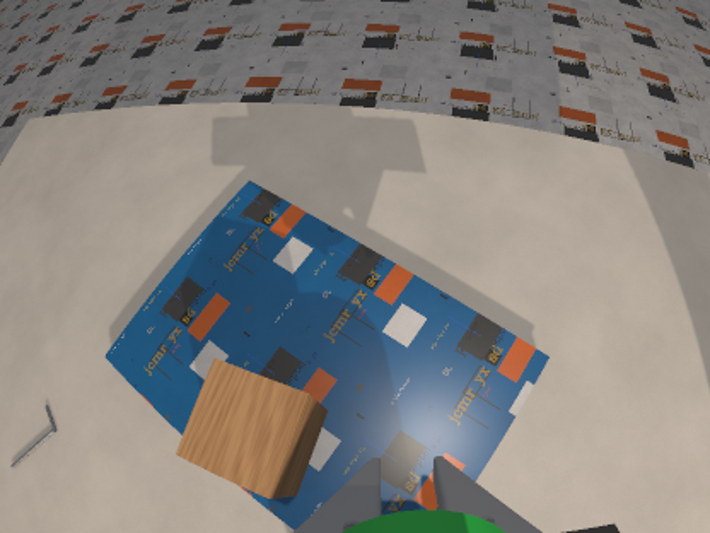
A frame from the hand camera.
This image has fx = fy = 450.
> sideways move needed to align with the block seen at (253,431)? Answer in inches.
About 2.5 in to the left, I think.
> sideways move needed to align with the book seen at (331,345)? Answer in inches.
About 1.4 in to the left, I think.
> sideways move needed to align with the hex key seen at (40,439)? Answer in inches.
About 9.5 in to the left, I think.
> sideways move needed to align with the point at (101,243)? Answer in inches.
About 8.6 in to the left, I think.
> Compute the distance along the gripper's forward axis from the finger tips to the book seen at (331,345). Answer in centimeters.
About 9.0 cm.
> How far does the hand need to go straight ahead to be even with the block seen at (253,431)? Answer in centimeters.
About 2.2 cm.
